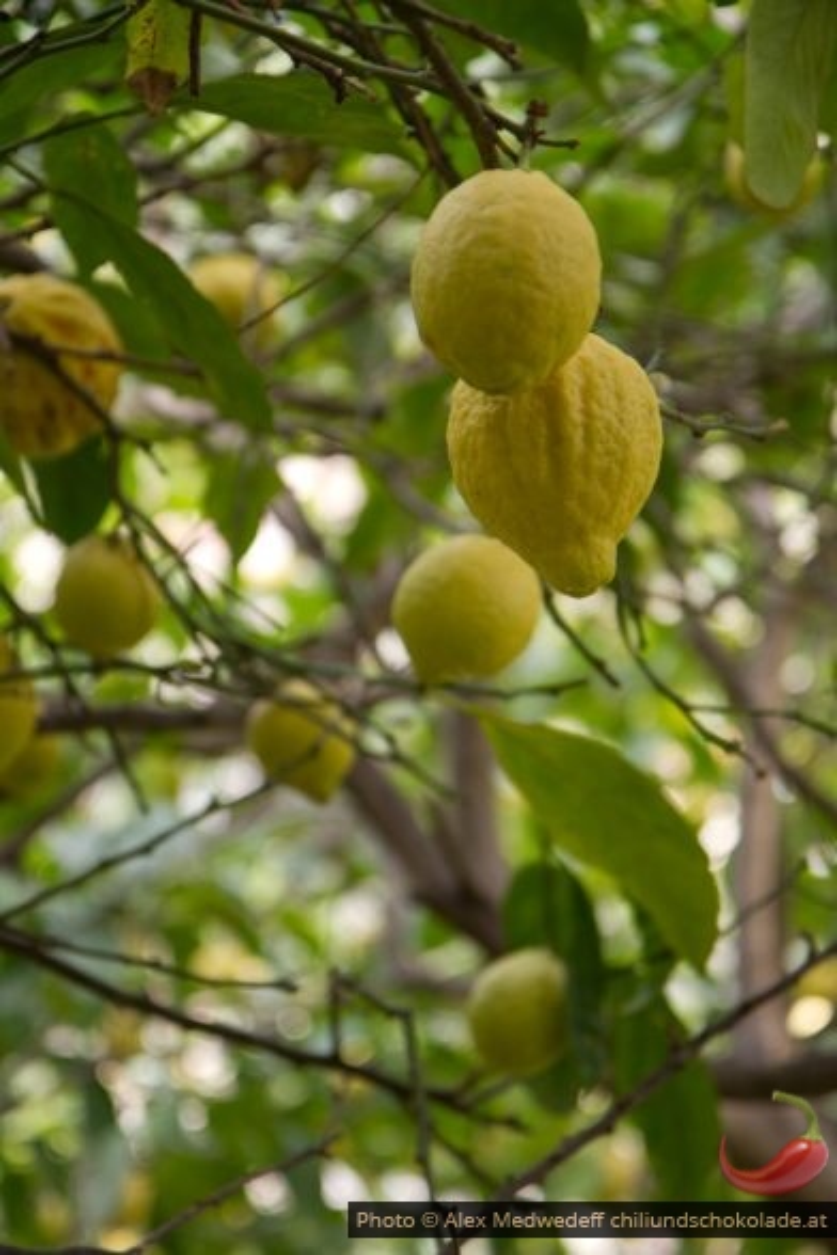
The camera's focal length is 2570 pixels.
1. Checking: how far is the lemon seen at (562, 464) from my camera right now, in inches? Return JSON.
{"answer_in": 32.5}
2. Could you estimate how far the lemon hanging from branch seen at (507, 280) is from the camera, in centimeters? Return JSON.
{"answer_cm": 77.0}
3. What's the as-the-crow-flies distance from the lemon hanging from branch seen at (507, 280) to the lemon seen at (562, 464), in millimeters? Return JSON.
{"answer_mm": 78}
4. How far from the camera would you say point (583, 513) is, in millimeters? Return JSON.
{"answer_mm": 838}
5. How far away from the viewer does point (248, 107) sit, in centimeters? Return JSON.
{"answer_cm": 93.1}
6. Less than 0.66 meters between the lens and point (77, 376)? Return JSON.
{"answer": false}
